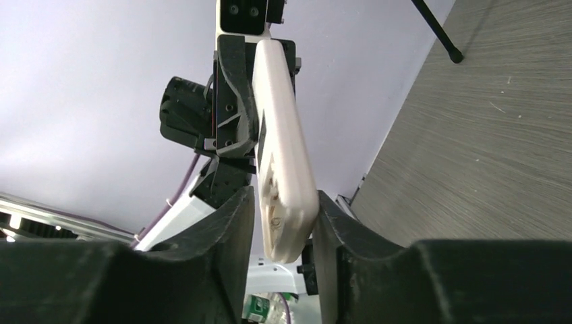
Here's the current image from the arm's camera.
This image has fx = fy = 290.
The point at (448, 75) or the point at (38, 118), which one's closer?
the point at (448, 75)
Give me the difference in range between the point at (191, 34) and the point at (496, 204), the first being farther. No need to be exact.
~281 mm
the depth at the point at (174, 212)? No need to be exact.
~385 mm
Which of the point at (447, 150) and the point at (157, 67) is at the front, depth-wise?
the point at (447, 150)
Estimate, in the real 3D scene, the distance from the point at (157, 67) to the point at (448, 75). No need to be exact.
~601 mm
I'd like to know the distance between the point at (174, 212) and the point at (38, 118). No need to be exact.
~522 mm
Not the pixel distance, the real one: how far is the point at (191, 34) from the point at (496, 204)? No need to be exact.
~639 mm
